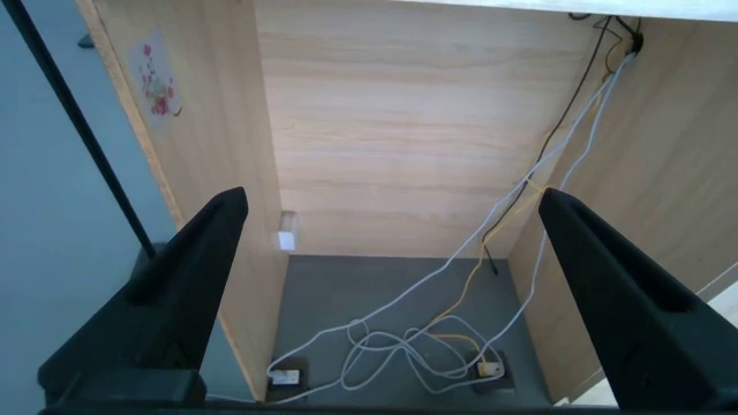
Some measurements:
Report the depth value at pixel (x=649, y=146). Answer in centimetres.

73 centimeters

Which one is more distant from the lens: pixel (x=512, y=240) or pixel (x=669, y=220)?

Pixel (x=512, y=240)

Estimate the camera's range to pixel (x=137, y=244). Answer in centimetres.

112 centimeters

